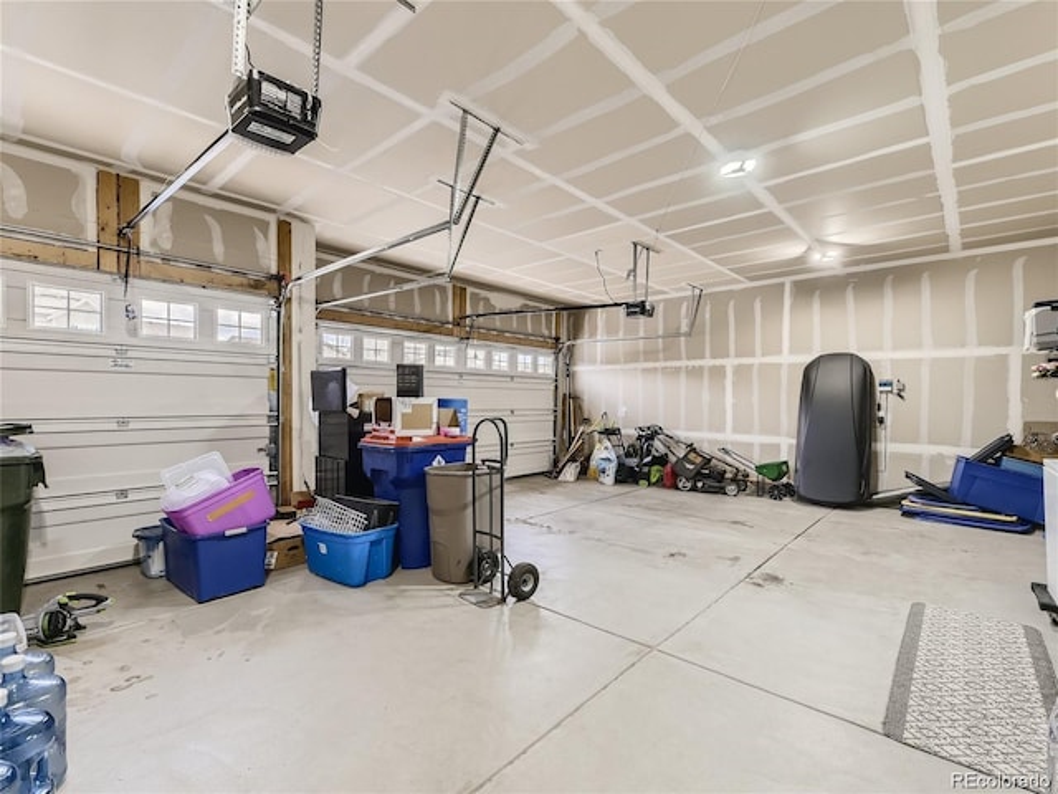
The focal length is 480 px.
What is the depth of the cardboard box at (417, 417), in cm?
377.9
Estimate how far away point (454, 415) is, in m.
4.066
